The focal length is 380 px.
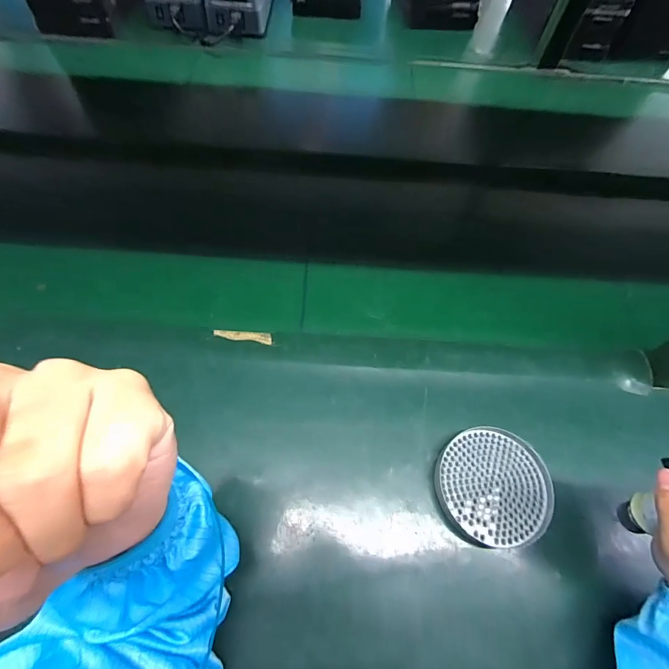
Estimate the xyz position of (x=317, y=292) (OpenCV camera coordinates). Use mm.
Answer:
(-22, -56, 501)

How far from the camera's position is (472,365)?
456 millimetres

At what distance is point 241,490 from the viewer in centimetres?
37.6

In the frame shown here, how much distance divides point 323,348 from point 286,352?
0.045m

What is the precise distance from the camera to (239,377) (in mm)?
430

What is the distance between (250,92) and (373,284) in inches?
29.33

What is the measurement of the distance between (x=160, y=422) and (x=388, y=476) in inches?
12.66

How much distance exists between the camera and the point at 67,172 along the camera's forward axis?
116.2 cm

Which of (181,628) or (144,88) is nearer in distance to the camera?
(181,628)

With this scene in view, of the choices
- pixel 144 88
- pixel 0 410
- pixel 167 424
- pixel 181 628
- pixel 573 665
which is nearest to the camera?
pixel 0 410

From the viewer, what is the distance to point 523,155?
38.14 inches

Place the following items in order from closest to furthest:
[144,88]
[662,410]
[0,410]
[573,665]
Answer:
[0,410] < [573,665] < [662,410] < [144,88]

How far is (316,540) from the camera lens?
365 mm

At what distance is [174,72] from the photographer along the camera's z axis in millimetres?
850

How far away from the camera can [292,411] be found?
1.393ft

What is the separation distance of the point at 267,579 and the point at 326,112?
1.086 metres

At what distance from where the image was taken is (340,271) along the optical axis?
1.710ft

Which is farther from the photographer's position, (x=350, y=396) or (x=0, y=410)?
(x=350, y=396)

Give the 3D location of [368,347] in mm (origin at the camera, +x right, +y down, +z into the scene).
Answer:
(42, 15, 464)

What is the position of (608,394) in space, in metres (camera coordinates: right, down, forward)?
(0.330, 0.073, 0.453)

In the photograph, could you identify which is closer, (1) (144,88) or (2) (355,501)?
(2) (355,501)

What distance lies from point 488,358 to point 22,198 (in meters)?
1.384

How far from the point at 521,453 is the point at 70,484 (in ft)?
1.371
